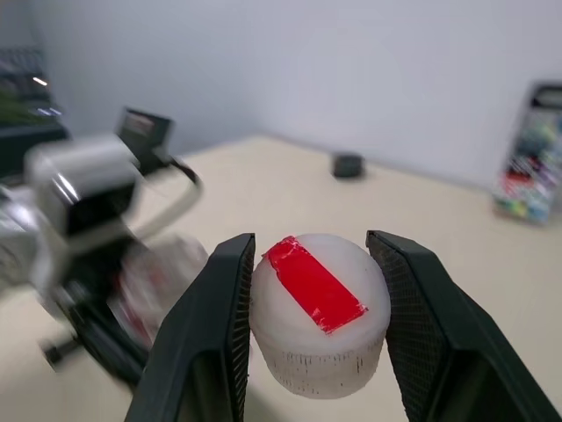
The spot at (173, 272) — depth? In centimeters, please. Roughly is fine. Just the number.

18

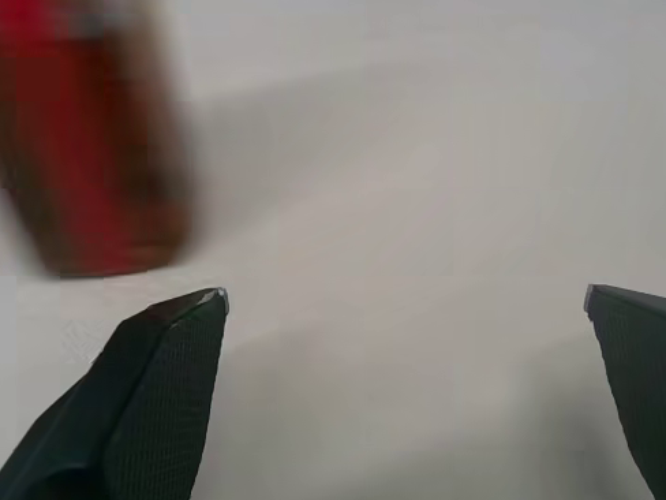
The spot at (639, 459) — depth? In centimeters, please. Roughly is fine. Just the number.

8

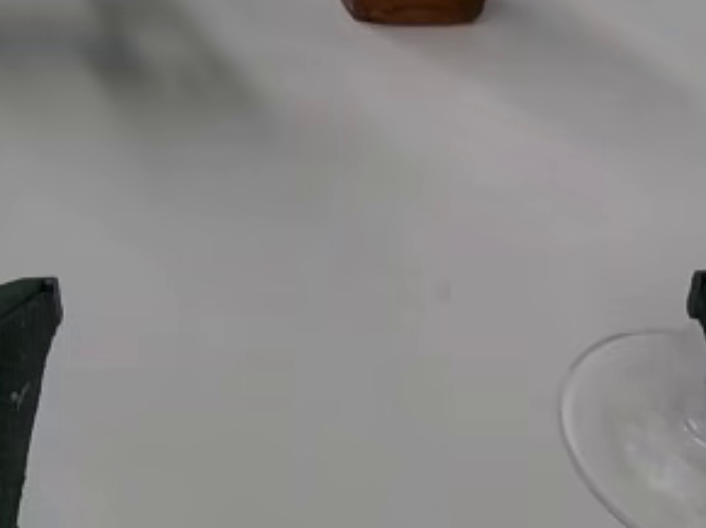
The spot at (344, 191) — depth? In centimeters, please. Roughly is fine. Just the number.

28

